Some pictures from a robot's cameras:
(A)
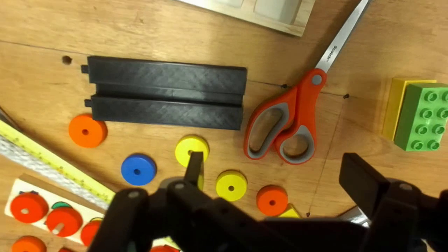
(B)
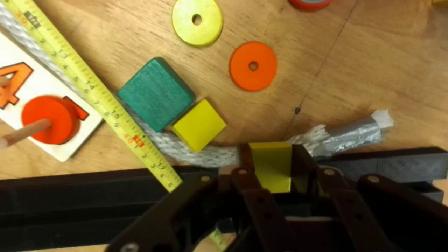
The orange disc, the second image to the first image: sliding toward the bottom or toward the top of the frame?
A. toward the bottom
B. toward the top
A.
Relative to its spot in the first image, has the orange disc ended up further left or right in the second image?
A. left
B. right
B.
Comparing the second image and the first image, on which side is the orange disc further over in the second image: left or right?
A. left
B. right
B.
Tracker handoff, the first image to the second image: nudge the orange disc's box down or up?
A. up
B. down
A.
